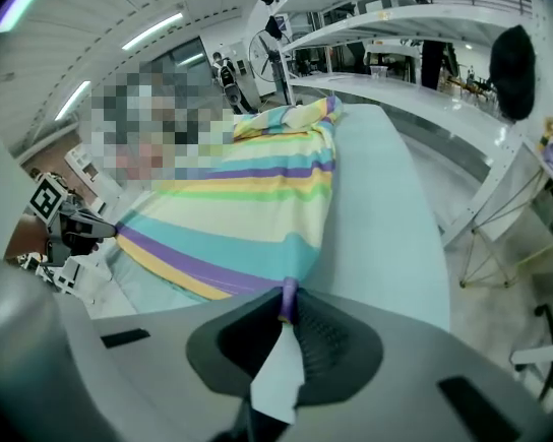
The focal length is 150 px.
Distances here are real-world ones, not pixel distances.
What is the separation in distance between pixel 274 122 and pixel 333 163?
175 millimetres

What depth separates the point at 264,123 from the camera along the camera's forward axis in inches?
11.51

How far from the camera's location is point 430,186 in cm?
63.1

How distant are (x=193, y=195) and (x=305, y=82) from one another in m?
1.523

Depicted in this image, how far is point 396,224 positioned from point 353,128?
0.239 meters

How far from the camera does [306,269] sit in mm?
133

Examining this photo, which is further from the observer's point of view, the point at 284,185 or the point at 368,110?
the point at 368,110

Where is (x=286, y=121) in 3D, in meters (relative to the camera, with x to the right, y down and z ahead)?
(0.017, -0.200, 0.275)

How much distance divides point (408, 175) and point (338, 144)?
0.128 meters

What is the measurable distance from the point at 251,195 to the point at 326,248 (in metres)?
0.111

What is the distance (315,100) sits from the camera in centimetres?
199.6

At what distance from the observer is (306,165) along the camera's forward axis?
200mm

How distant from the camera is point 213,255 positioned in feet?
0.516

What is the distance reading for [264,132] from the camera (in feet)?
0.993

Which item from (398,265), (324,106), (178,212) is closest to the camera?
(398,265)

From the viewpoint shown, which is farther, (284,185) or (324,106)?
(324,106)

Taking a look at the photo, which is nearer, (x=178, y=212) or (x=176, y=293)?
(x=176, y=293)

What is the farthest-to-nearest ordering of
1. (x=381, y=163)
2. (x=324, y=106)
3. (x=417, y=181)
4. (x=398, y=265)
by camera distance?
(x=324, y=106) → (x=381, y=163) → (x=417, y=181) → (x=398, y=265)

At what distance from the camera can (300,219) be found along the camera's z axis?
0.150 metres

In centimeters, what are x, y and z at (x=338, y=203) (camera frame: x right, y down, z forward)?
(6.8, -1.9, 16.1)

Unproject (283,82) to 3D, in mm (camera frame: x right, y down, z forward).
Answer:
(64, -2072, 1818)

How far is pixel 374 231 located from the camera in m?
0.131

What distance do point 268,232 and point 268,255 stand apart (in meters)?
0.024
